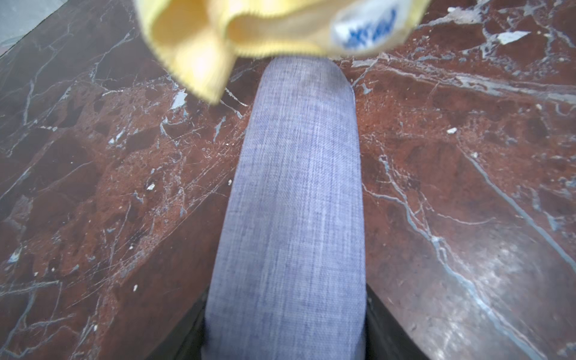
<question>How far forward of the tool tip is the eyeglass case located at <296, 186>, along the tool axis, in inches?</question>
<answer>~0.5 inches</answer>
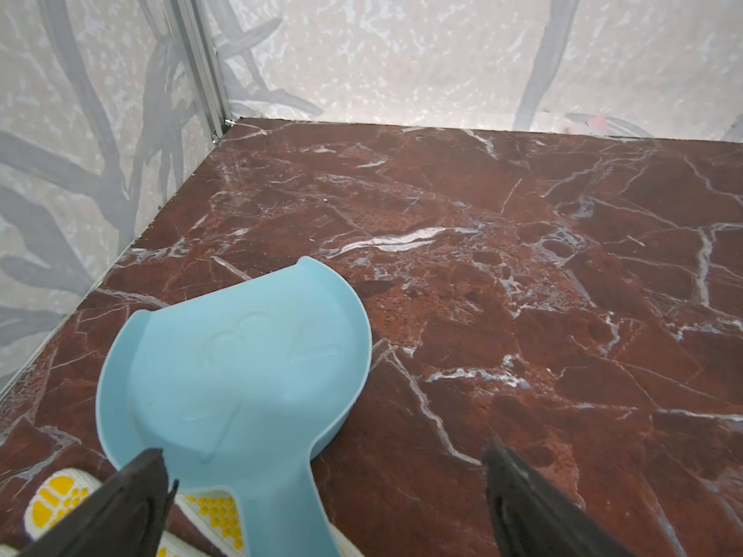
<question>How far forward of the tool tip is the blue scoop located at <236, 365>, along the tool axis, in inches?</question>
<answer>~3.4 inches</answer>
